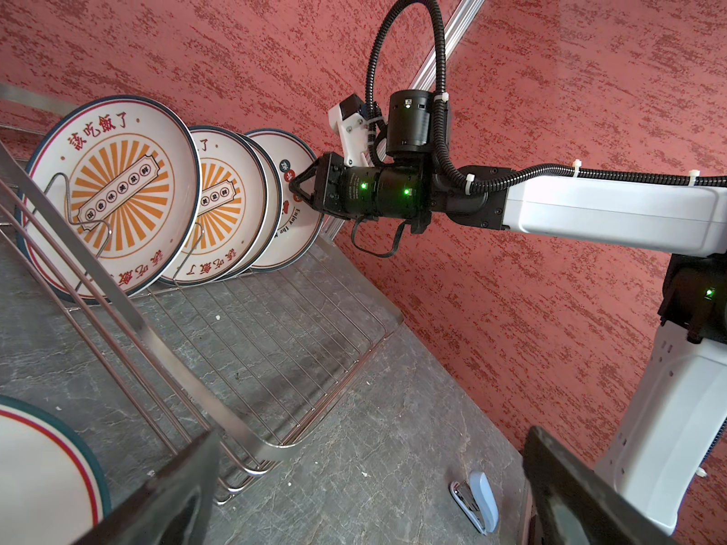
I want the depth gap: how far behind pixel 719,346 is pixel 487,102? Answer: Approximately 47.2 cm.
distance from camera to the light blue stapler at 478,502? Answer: Approximately 38.5 cm.
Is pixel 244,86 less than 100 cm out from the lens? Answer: Yes.
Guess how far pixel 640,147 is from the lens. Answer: Approximately 57.5 cm.
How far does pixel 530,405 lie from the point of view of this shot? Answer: Approximately 66.2 cm.
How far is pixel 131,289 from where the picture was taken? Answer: Approximately 26.1 cm.
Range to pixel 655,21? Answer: Approximately 56.8 cm.
